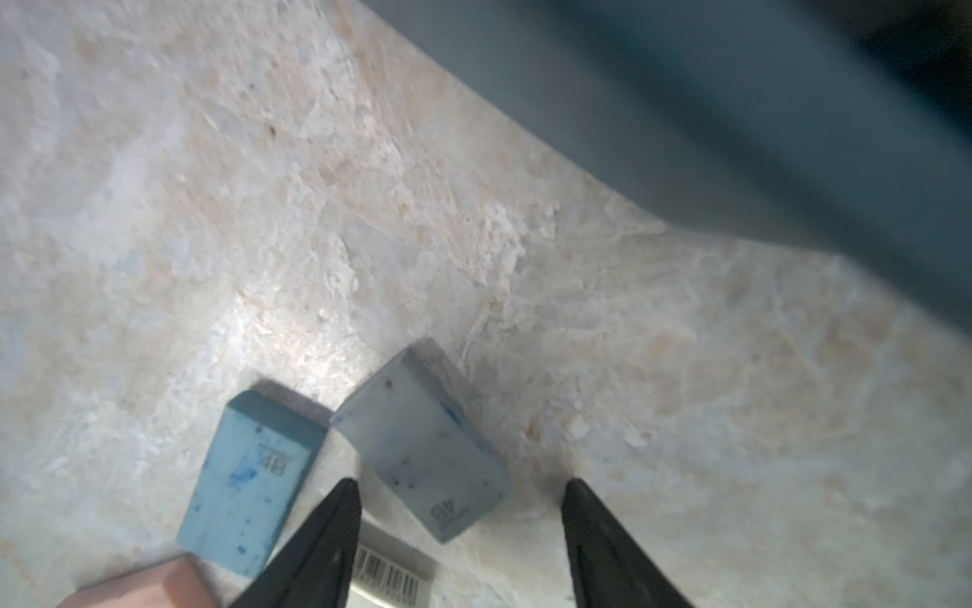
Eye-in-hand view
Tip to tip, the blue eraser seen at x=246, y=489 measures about 4.7 centimetres.
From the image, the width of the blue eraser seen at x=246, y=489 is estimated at 2.5 centimetres.
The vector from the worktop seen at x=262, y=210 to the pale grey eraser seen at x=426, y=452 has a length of 7.0 centimetres.
